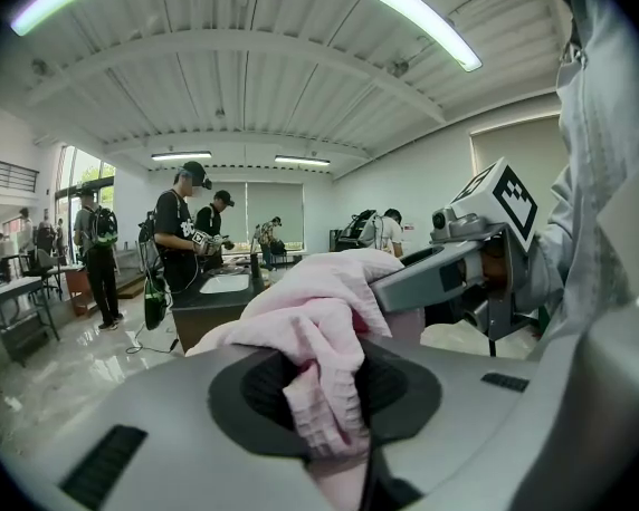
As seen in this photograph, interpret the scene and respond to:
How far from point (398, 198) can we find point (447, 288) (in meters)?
3.546

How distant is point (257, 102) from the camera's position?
5.570 ft

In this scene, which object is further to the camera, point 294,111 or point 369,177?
point 369,177

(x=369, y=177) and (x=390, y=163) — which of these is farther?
(x=369, y=177)

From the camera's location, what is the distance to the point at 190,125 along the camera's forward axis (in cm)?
187.1

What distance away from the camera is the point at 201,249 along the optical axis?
0.978 m

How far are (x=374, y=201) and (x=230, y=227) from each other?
392.7 centimetres

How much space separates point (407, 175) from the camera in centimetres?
279.2

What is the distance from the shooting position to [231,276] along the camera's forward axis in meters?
1.158

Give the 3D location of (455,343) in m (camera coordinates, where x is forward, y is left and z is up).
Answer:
(1.316, -1.354, -0.893)

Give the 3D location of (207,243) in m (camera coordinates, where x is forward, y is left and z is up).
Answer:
(1.007, 0.752, 0.074)

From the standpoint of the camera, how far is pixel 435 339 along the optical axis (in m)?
1.424

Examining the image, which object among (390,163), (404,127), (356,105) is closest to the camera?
(356,105)

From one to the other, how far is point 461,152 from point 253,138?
3374mm

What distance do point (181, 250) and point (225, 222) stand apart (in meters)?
3.977

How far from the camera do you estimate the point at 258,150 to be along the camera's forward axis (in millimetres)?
3196

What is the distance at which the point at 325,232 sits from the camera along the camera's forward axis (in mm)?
5489
